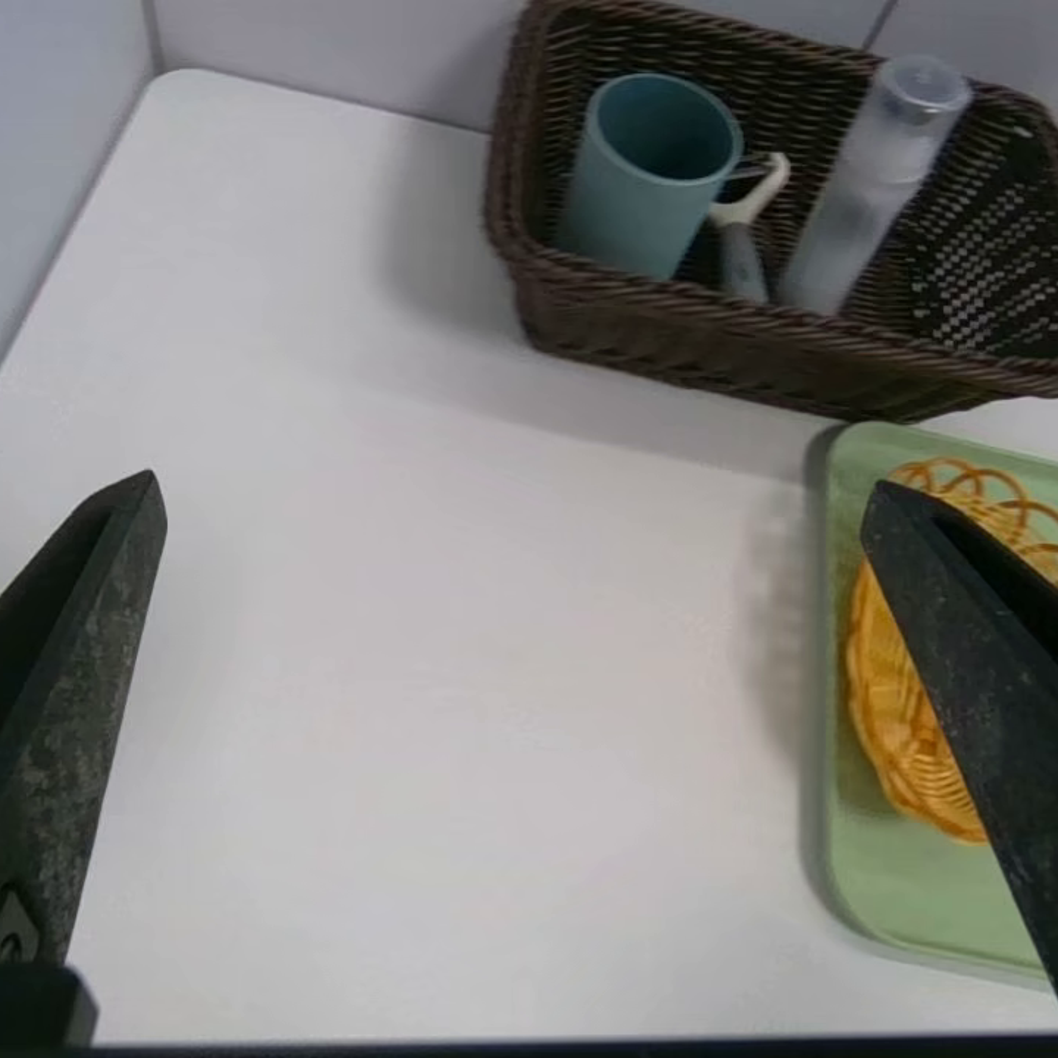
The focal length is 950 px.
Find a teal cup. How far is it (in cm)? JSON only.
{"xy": [661, 137], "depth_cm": 47.5}
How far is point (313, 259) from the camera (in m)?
0.535
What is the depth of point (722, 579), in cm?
46.6
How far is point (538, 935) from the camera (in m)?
0.380
